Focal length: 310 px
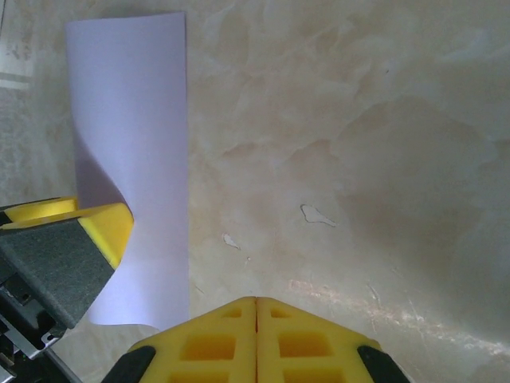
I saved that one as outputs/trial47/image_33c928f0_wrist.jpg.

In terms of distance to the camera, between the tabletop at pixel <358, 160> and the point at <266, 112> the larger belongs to the point at <266, 112>.
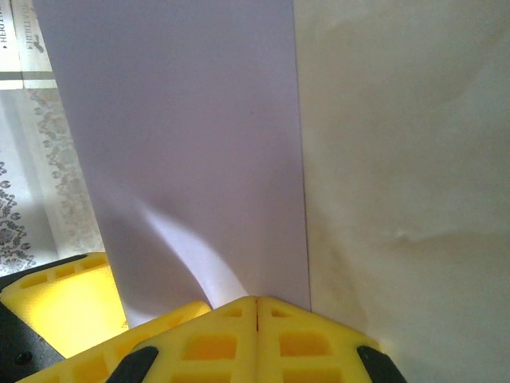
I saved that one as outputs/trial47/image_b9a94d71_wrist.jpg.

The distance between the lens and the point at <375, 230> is 60 mm.
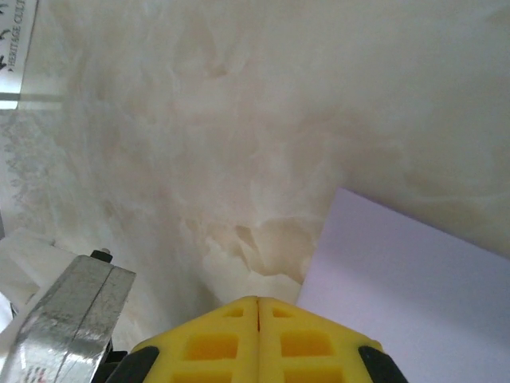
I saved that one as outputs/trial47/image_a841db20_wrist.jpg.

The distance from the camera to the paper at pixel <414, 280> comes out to 94 mm.
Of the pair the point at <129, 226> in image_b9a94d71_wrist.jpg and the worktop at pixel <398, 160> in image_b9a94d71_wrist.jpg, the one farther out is the point at <129, 226> in image_b9a94d71_wrist.jpg.
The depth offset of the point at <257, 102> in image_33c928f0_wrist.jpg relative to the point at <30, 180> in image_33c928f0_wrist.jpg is -223 mm.
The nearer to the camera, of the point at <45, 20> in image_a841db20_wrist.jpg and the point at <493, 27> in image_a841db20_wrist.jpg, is the point at <493, 27> in image_a841db20_wrist.jpg.
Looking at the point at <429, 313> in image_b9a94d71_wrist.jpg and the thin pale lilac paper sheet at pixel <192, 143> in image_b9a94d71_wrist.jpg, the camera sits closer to the point at <429, 313> in image_b9a94d71_wrist.jpg.
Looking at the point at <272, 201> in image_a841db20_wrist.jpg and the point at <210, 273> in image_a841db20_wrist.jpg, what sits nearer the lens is the point at <272, 201> in image_a841db20_wrist.jpg.
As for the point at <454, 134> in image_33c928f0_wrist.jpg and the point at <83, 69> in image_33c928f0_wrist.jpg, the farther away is the point at <83, 69> in image_33c928f0_wrist.jpg.
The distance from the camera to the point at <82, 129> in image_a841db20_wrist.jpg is 227 mm.
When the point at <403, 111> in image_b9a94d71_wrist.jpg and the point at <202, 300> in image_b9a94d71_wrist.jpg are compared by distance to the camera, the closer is the point at <403, 111> in image_b9a94d71_wrist.jpg.
